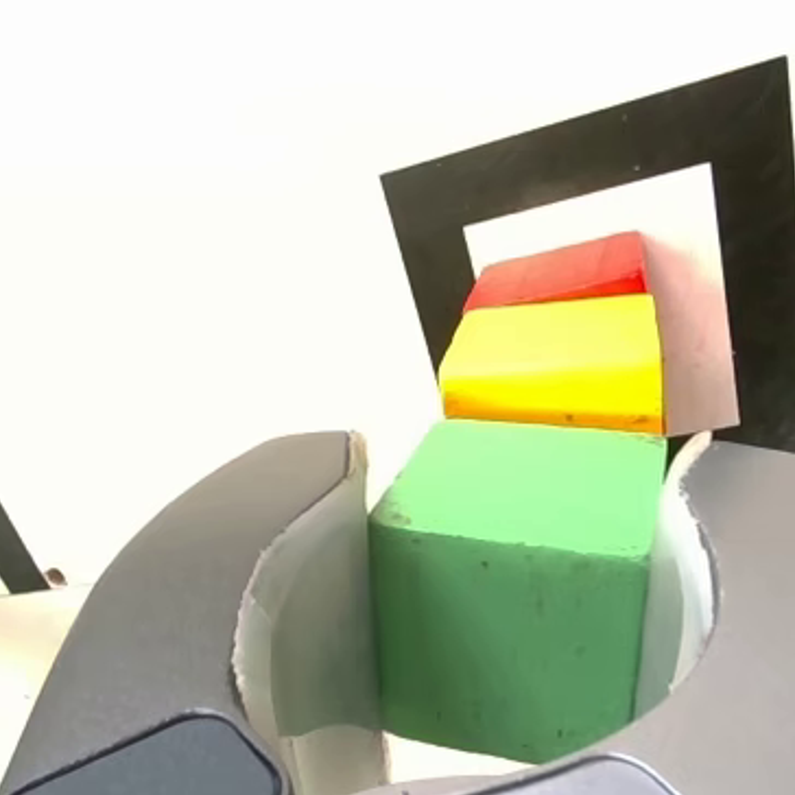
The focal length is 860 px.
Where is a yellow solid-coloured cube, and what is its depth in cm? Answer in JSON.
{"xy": [558, 361], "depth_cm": 15.6}
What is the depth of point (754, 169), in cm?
20.2
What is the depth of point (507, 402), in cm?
15.8
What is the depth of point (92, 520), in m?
0.30
